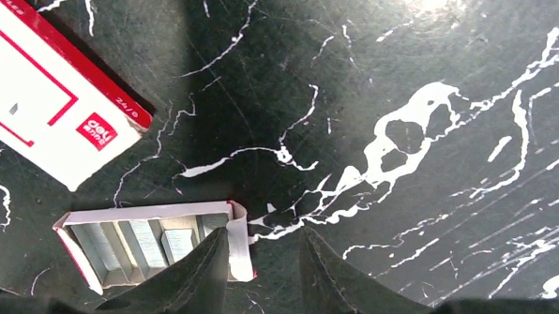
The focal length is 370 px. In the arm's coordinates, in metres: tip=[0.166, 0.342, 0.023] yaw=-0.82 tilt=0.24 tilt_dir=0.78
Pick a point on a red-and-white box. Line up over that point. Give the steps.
Red-and-white box: pixel (37, 95)
Going straight down, the gripper lands at: (263, 225)
Gap right in the image ~ -0.066 m
Gap up in the image ~ 0.063 m
Image right, in the arm's axes = (cos(yaw), sin(yaw)) = (cos(-0.82), sin(-0.82)) = (0.682, -0.731)
Image up, in the arm's axes = (-sin(yaw), cos(yaw)) = (0.731, 0.682)
Move = gap right * image right + gap up * image up = -0.066 * (0.682, -0.731) + 0.063 * (0.731, 0.682) = (0.001, 0.091) m
Goal = tip + move = (0.166, 0.342) + (0.001, 0.091) = (0.167, 0.433) m
Length of the move = sqrt(0.001**2 + 0.091**2) = 0.091 m
Already lined up (within 0.02 m)? 0.091 >= 0.02, so no
